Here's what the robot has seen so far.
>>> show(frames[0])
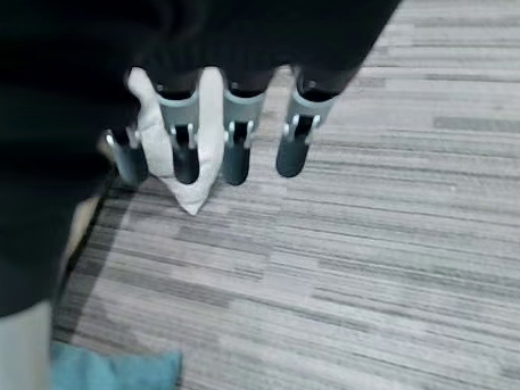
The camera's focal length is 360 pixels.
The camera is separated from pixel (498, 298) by 23.3 in.
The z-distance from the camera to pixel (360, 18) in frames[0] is 3.2 in.
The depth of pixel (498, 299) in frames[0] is 23.2 in.
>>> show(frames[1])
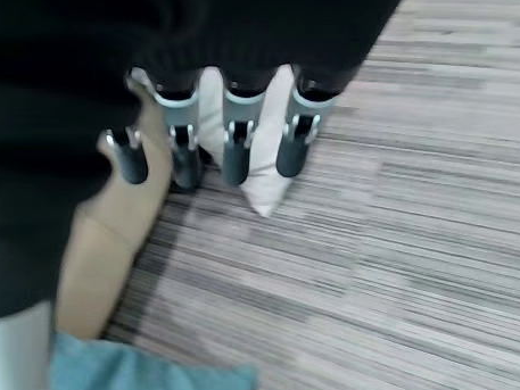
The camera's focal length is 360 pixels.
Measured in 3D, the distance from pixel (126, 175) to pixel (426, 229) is 23.9 in.
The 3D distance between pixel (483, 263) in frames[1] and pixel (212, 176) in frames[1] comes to 20.1 in.
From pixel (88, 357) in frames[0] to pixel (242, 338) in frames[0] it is 10.0 in.
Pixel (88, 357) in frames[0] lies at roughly 18.6 in from the camera.
